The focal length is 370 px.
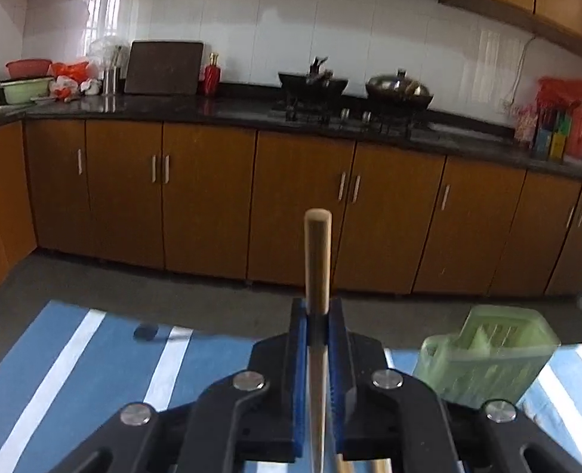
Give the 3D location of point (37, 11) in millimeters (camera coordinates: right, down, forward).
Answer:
(-1685, -1412, 1606)

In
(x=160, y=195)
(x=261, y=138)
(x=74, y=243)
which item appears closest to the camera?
(x=261, y=138)

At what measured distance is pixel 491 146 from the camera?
5.162ft

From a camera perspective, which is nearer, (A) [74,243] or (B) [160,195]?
(B) [160,195]

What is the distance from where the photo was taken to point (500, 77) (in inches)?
67.64

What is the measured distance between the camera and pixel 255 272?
5.334 ft

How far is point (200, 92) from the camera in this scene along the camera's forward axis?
179.3cm

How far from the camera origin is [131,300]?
1496mm

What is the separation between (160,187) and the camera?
57.54 inches

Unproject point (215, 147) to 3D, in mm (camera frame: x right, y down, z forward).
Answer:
(-297, -343, 1388)

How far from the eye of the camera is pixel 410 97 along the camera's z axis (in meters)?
1.448

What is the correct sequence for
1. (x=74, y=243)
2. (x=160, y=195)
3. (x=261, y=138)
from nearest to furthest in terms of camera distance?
1. (x=261, y=138)
2. (x=160, y=195)
3. (x=74, y=243)

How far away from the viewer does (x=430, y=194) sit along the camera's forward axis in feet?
4.735

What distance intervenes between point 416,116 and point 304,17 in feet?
2.656

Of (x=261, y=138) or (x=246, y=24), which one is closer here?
(x=261, y=138)

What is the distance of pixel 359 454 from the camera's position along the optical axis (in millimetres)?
69

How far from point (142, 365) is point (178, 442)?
0.387 m

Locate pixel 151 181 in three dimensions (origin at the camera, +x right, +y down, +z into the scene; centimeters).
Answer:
(-58.9, -22.5, 145.2)

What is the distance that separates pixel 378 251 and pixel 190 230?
0.822m

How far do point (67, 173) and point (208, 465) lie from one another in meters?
1.753

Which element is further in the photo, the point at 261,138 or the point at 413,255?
the point at 413,255

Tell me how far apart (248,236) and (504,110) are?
1.616 metres

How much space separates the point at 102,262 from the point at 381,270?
1.378 m
